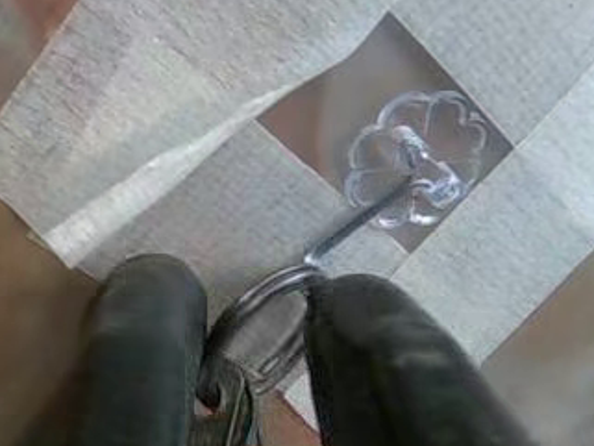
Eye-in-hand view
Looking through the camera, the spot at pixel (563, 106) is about 4.9 in away.
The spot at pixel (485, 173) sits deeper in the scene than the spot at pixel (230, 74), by 0.9 in.
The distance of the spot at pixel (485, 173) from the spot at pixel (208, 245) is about 1.8 in.
